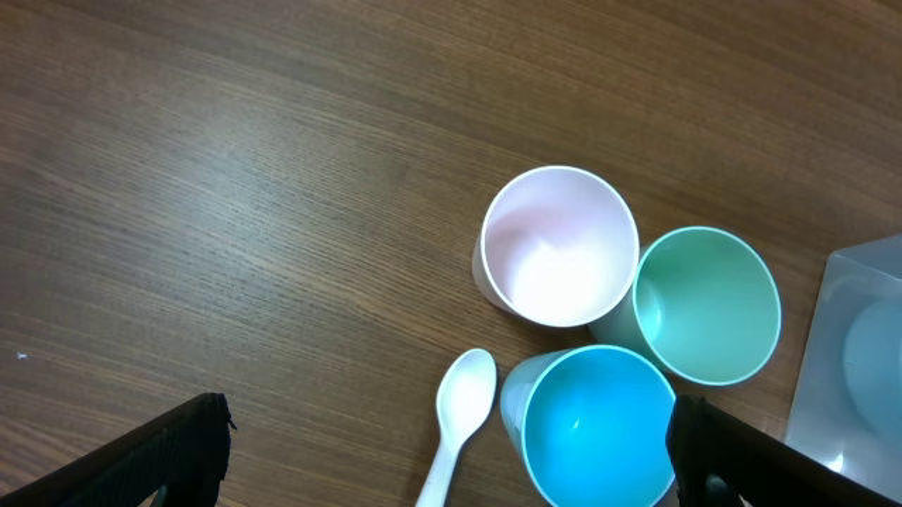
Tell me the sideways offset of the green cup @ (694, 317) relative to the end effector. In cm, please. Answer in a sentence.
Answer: To be in line with the green cup @ (694, 317), the fingertips should slide 14.3 centimetres to the right.
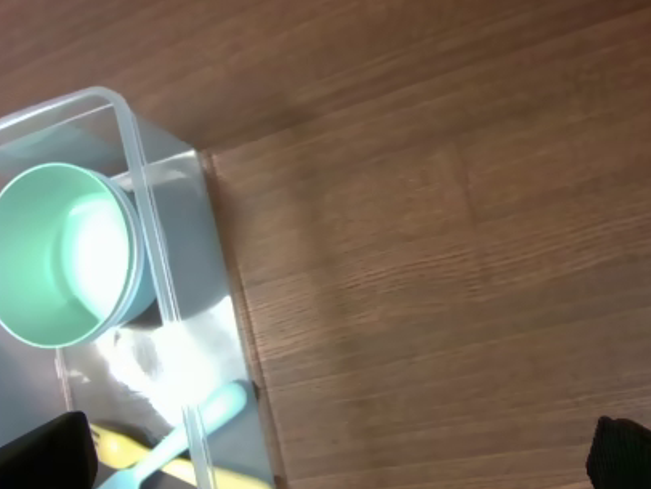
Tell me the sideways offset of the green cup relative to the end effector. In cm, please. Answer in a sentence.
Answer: To be in line with the green cup, the fingertips should slide 21.8 centimetres to the left.
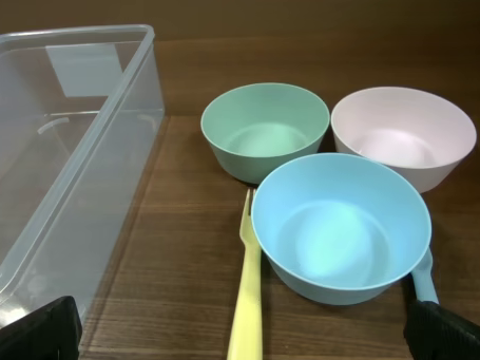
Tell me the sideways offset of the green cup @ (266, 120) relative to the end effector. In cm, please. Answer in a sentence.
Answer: To be in line with the green cup @ (266, 120), the fingertips should slide 1.3 centimetres to the right.
